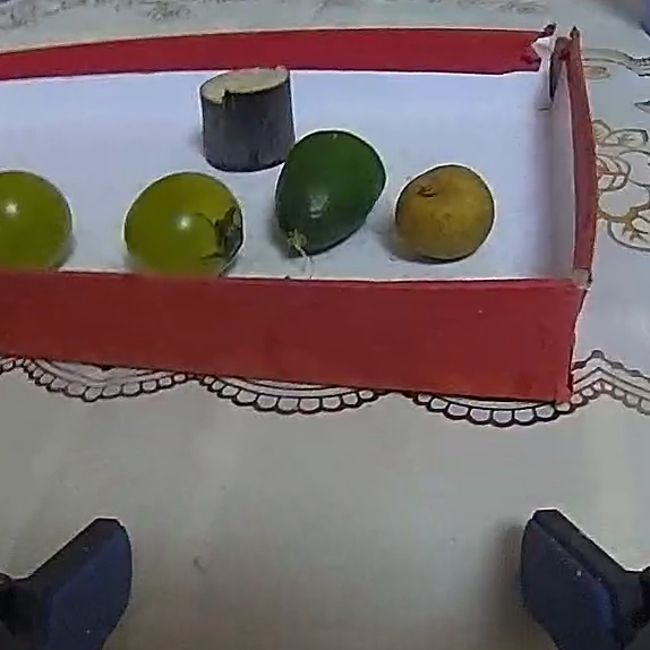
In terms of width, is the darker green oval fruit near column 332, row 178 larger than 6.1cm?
No.
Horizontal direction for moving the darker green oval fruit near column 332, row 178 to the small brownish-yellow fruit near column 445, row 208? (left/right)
Right.
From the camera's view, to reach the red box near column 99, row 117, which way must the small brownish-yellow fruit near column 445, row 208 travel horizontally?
Left.
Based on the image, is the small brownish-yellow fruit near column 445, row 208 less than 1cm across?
No.
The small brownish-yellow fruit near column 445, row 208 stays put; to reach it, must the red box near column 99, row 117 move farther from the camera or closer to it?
Closer.
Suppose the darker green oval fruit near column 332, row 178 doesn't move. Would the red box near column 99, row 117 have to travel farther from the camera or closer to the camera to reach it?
Closer.
